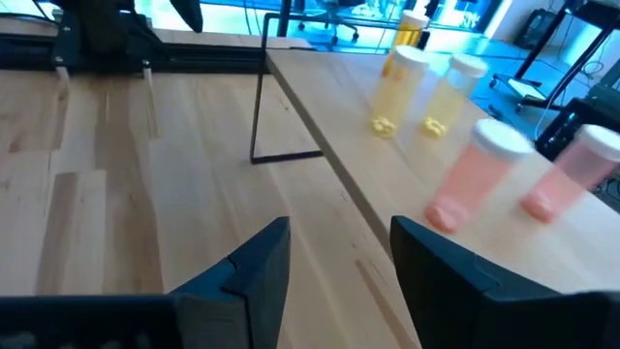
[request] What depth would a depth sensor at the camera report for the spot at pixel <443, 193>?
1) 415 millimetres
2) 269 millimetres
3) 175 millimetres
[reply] 3)
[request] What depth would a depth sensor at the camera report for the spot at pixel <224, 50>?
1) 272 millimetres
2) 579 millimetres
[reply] 2)
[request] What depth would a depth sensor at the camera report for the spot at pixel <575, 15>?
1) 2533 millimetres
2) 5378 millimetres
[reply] 1)
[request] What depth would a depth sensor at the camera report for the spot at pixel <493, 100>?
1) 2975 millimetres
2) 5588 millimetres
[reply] 1)
